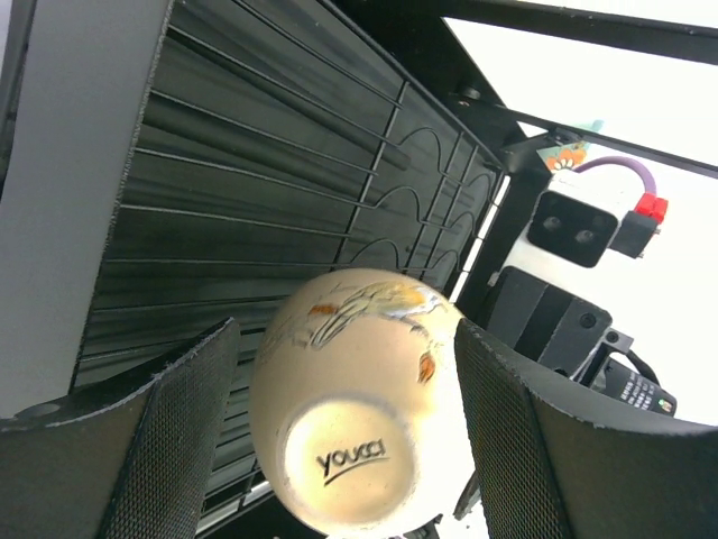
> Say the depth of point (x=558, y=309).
Approximately 8.8 in
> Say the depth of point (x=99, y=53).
Approximately 3.3 in
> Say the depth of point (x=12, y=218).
Approximately 4.1 in
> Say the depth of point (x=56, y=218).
Approximately 3.7 in
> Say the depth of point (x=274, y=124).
Approximately 7.1 in
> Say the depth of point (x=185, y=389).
Approximately 4.0 in
